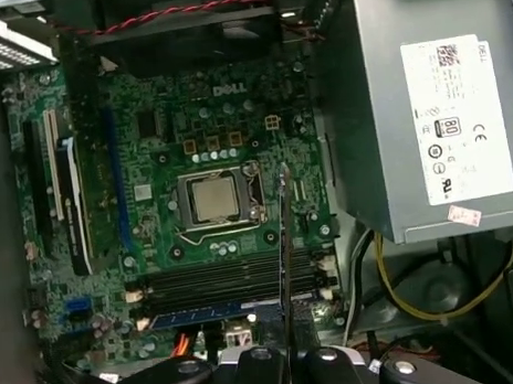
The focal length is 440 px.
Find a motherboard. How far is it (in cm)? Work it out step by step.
Location: (146, 177)
Edges: (23, 214), (324, 183)
Size in the image = √((324 - 23)² + (214 - 183)²) = 303 px
Actual size ≈ 24.1 cm
Depth = focal length × actual size / size in the image = 440 × 24.1 / 303 = 35.0 cm
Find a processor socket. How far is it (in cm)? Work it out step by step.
Location: (218, 198)
Edges: (178, 202), (262, 191)
Size in the image = √((262 - 178)² + (202 - 191)²) = 85 px
Actual size ≈ 6.6 cm
Depth = focal length × actual size / size in the image = 440 × 6.6 / 85 = 34.2 cm
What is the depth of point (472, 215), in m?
0.21
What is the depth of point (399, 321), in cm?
35.4
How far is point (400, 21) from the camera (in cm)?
21.1
